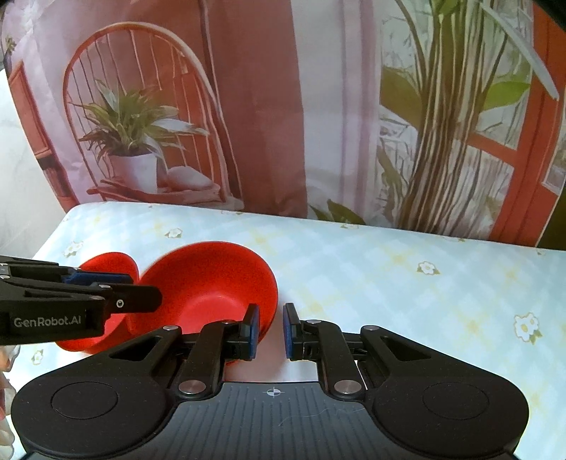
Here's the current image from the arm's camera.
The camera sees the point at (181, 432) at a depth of 4 centimeters.
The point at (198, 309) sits 21 centimeters from the camera.
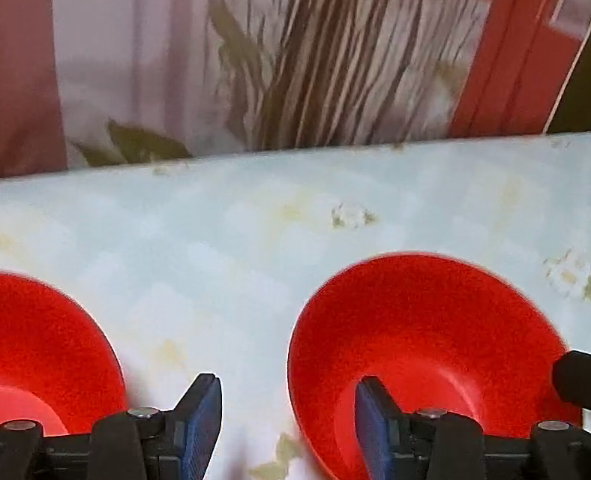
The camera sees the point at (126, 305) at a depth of 26 centimeters.
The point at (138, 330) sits 25 centimeters from the camera.
